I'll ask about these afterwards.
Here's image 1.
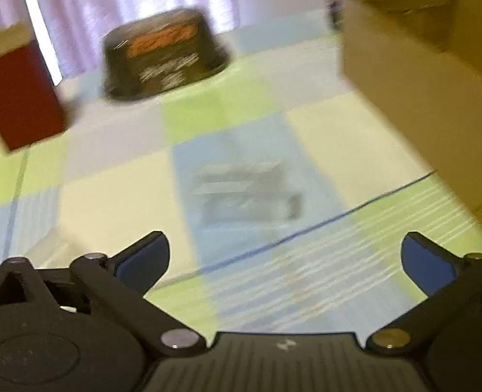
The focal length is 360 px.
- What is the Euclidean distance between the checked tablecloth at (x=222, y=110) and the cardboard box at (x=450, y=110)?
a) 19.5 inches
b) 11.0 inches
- b) 11.0 inches
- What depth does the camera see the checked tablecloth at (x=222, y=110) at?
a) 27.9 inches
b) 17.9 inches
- b) 17.9 inches
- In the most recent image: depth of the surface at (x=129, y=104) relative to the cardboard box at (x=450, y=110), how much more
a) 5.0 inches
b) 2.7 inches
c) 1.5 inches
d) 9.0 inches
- d) 9.0 inches
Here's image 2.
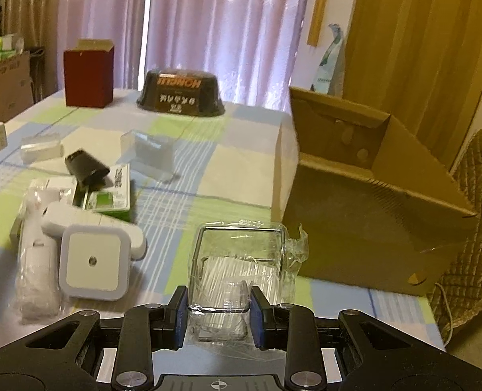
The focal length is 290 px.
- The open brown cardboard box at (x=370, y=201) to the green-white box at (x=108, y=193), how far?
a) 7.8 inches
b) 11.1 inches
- b) 11.1 inches
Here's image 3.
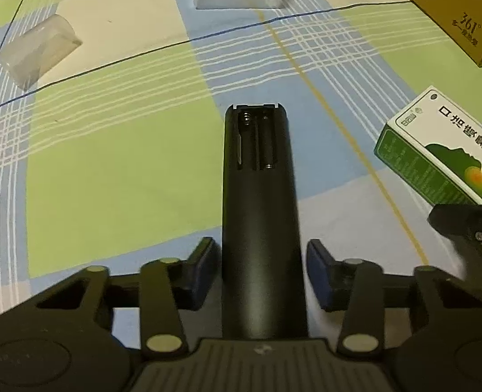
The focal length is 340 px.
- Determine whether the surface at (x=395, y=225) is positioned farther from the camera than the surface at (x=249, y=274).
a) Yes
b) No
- a) Yes
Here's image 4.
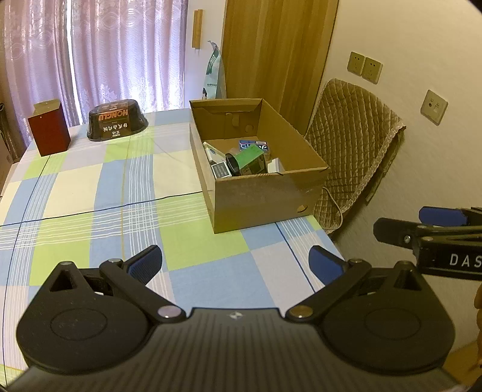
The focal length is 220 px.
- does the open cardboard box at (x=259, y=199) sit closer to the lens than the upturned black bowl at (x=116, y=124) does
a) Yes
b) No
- a) Yes
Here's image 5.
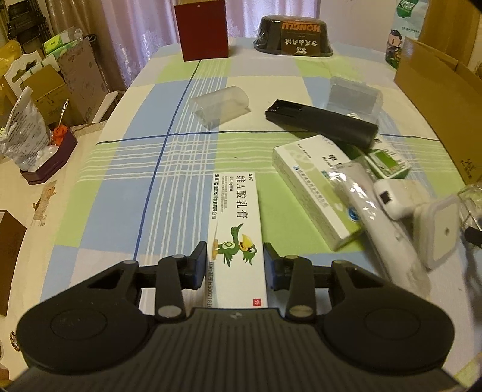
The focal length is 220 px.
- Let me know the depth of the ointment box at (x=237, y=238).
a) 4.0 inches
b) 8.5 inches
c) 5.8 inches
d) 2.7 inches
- c) 5.8 inches
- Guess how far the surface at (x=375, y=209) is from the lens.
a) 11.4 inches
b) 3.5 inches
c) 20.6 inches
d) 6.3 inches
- d) 6.3 inches
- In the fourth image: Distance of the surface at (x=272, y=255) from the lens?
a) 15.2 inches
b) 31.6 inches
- a) 15.2 inches
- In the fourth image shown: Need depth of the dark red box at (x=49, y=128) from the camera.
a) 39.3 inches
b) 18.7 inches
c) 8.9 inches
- b) 18.7 inches
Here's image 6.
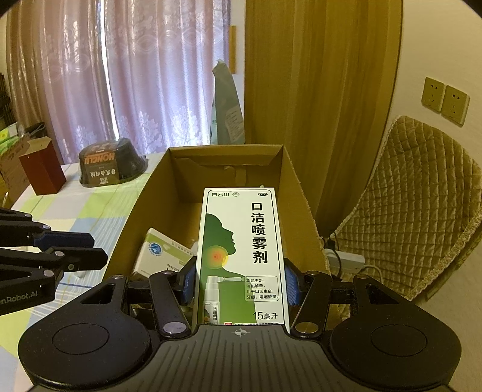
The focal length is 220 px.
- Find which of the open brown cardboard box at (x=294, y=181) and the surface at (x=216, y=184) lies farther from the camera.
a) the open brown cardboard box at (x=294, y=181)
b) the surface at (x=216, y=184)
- b) the surface at (x=216, y=184)
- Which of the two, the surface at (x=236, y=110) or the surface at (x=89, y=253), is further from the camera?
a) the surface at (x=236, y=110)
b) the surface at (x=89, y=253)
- a) the surface at (x=236, y=110)
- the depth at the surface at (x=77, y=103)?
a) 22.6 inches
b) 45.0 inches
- b) 45.0 inches
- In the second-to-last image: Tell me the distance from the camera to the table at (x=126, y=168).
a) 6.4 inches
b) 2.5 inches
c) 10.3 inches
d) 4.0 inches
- c) 10.3 inches
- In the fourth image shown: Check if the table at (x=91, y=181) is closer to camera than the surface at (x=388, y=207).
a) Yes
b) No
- a) Yes
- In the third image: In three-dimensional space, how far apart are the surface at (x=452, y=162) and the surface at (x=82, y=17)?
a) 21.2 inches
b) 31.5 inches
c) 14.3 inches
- c) 14.3 inches
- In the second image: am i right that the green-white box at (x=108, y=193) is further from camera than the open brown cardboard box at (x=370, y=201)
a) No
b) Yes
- b) Yes
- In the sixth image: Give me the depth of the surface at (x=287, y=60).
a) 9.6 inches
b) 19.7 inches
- b) 19.7 inches
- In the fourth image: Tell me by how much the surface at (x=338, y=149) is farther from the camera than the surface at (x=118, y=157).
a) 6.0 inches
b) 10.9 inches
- b) 10.9 inches
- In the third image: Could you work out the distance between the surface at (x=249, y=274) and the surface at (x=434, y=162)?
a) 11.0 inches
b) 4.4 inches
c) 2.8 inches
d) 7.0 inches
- b) 4.4 inches
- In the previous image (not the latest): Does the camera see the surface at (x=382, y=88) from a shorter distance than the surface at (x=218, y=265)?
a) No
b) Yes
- a) No
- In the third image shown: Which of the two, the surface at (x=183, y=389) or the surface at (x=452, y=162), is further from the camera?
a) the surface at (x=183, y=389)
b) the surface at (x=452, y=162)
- b) the surface at (x=452, y=162)
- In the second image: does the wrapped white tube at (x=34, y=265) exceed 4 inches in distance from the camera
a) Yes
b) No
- a) Yes
